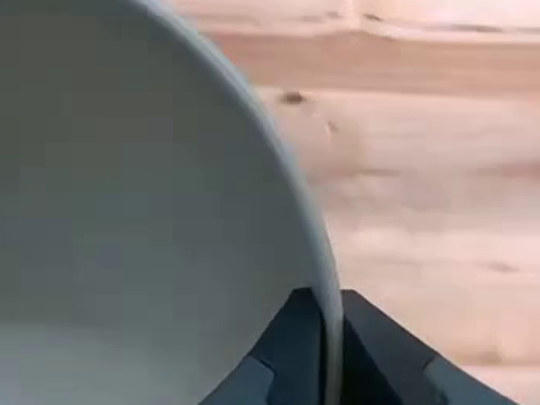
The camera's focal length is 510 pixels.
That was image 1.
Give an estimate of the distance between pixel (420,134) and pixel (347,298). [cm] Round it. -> Approx. 9 cm.
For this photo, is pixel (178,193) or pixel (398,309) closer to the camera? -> Pixel (178,193).
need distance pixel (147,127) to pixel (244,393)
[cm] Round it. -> Approx. 8 cm.
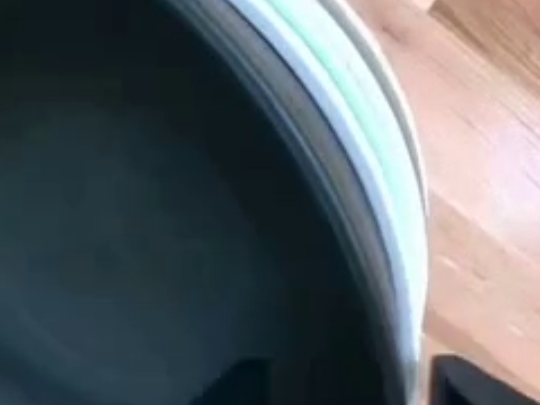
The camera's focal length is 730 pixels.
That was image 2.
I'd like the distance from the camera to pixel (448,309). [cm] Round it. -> Approx. 26 cm.
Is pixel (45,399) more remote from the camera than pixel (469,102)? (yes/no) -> No.
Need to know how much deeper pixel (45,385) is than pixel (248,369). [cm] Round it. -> Approx. 5 cm.
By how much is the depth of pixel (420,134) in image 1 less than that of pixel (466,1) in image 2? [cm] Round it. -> 6 cm.
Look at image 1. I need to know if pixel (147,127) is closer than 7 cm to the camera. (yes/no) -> No.
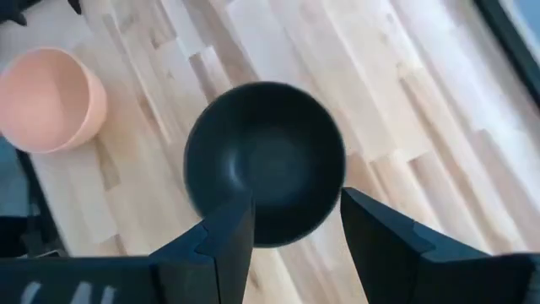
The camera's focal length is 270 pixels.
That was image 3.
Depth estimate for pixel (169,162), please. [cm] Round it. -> Approx. 43 cm.
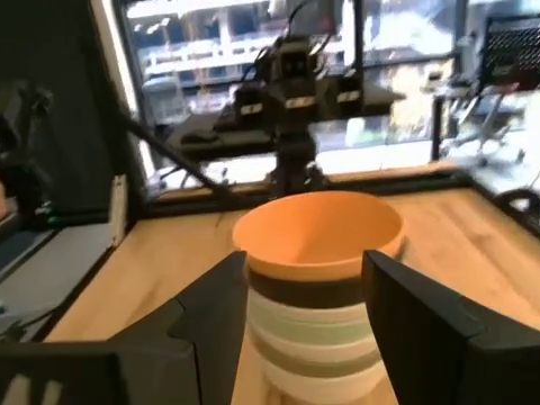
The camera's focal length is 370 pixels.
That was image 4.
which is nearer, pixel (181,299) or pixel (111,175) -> Pixel (181,299).
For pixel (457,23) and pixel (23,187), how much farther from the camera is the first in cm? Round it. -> Approx. 254 cm.
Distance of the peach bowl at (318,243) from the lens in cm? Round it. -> Approx. 38 cm.
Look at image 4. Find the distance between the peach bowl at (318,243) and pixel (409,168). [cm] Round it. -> Approx. 60 cm.
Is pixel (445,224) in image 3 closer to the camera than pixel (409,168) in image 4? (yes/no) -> Yes.
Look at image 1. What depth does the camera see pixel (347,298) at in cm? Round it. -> Approx. 10 cm.
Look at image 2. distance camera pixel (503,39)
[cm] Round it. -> Approx. 23 cm.
